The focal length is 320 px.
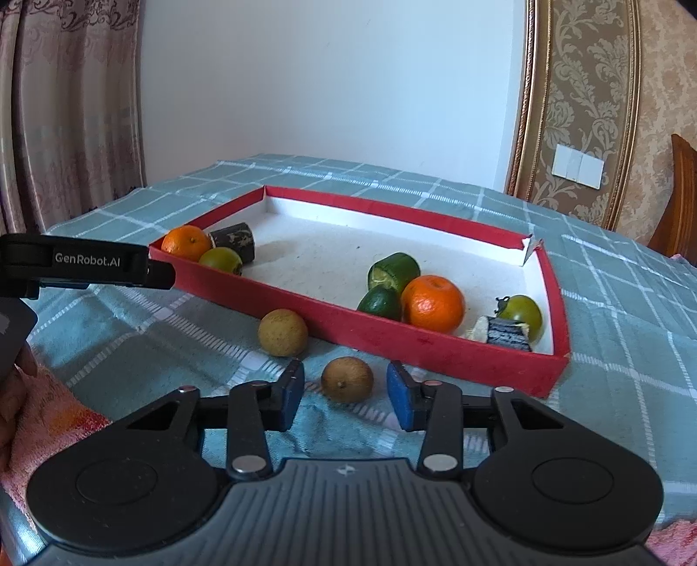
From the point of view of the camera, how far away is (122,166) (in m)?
0.92

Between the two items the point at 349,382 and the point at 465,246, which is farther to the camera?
the point at 465,246

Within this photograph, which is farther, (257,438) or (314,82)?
(314,82)

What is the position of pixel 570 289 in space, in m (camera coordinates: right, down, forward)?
(0.236, -0.002, 0.284)

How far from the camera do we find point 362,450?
140 millimetres

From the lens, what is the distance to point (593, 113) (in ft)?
1.94

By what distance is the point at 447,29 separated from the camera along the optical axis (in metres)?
0.64

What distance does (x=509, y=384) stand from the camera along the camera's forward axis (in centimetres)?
16.9

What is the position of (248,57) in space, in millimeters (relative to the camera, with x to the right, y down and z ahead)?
(-288, -698, 761)

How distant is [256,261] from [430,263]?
0.16 metres

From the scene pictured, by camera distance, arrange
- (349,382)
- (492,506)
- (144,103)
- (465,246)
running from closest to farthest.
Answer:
(492,506) < (349,382) < (465,246) < (144,103)

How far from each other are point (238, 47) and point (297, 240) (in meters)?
0.85

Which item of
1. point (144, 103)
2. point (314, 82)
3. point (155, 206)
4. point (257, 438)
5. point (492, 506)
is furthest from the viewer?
point (144, 103)

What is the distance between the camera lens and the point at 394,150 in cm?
85.1

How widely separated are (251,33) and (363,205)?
2.723 ft

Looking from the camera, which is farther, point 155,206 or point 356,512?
point 155,206

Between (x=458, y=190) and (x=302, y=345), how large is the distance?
503mm

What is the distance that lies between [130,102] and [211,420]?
4.014 ft

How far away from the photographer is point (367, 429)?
15.0cm

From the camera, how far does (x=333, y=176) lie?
563 mm

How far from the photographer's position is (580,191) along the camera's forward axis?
712mm

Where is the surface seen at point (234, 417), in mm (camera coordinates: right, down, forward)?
(-27, 31, 73)

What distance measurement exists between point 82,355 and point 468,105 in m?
0.95
